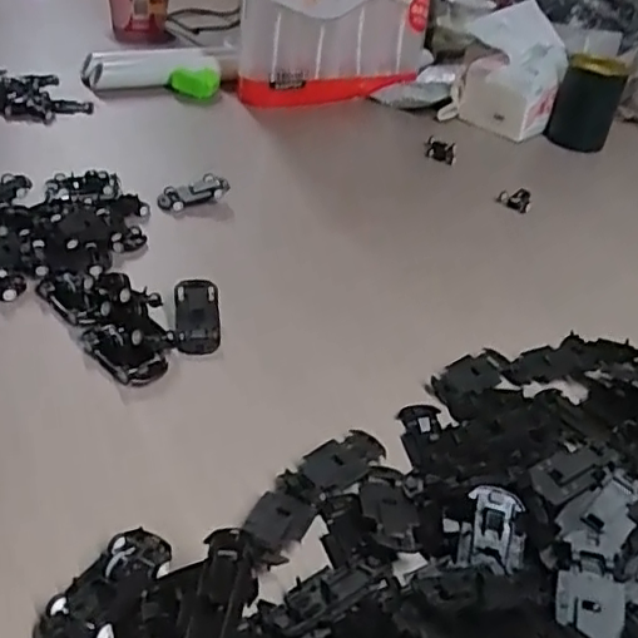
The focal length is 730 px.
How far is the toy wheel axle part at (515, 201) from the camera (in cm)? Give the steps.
Endpoints: (495, 201), (531, 201)
Physical size: about 3.6 cm
Size in the image = 531 - 495 = 36 px
Depth = focal length * physical size / size in the image = 730 * 3.6 / 36 = 73.0 cm
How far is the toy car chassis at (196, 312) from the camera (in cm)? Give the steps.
Endpoints: (197, 279), (196, 355)
Physical size: about 5.3 cm
Size in the image = sqrt((197 - 196)^2 + (355 - 279)^2) = 76 px
Depth = focal length * physical size / size in the image = 730 * 5.3 / 76 = 50.9 cm
